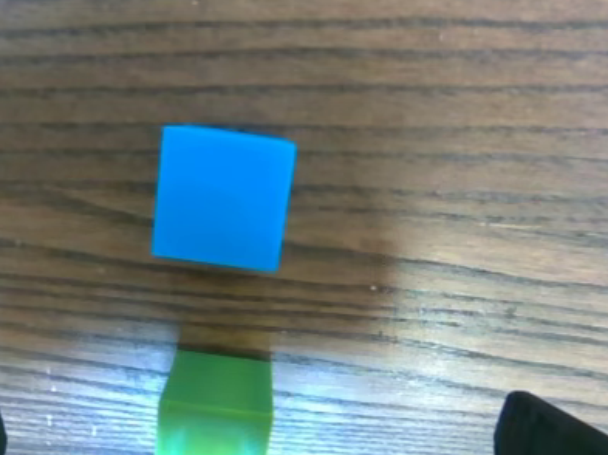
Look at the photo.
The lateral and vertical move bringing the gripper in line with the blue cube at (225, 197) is 0.004 meters left and 0.038 meters up.
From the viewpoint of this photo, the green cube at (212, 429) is 0.114 meters away.
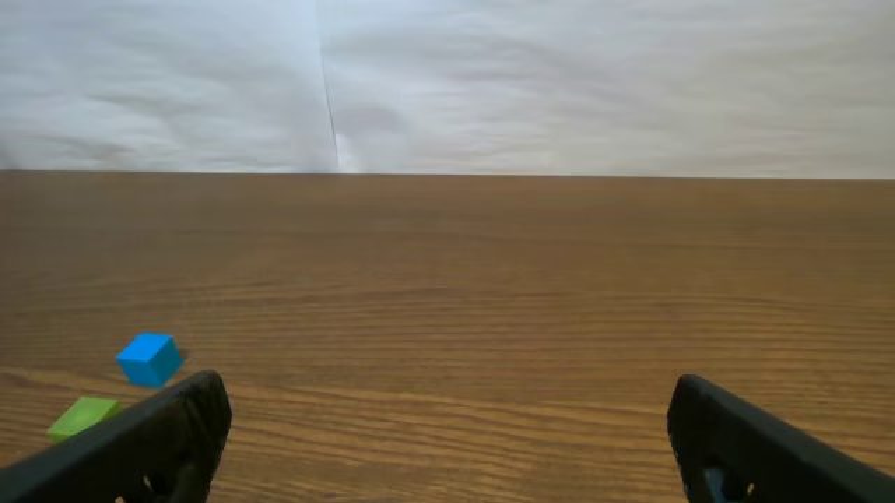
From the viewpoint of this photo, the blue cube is 0.320 meters away.
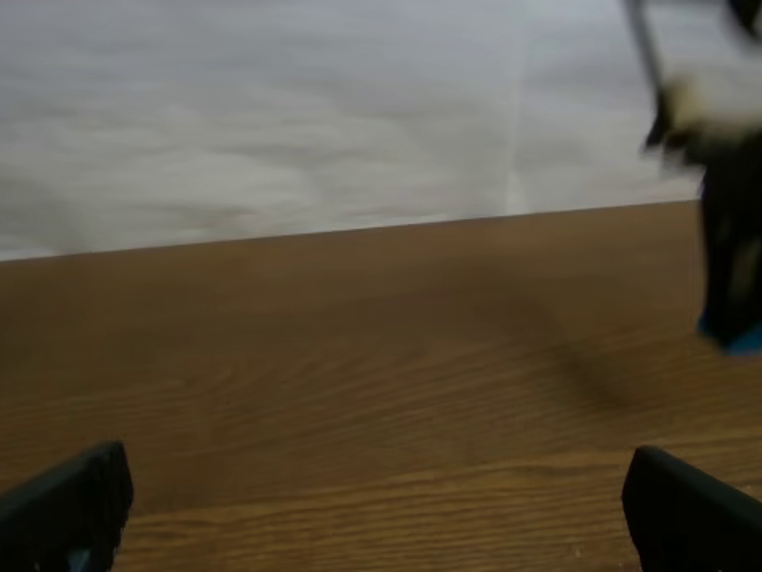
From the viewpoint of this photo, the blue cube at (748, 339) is 0.266 meters away.
